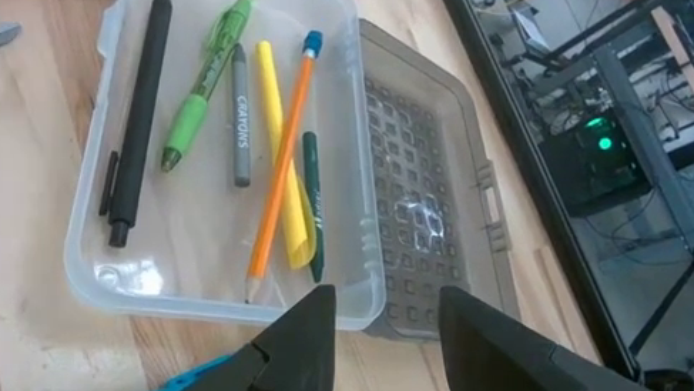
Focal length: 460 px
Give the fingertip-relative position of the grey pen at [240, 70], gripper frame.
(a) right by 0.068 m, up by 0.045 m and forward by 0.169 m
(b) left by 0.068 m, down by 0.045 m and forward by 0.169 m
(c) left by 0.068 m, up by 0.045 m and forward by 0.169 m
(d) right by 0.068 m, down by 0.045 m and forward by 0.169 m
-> (c)
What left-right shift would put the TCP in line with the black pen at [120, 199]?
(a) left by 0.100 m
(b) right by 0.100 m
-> (a)
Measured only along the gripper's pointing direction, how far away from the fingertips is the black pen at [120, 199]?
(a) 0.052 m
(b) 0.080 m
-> (b)
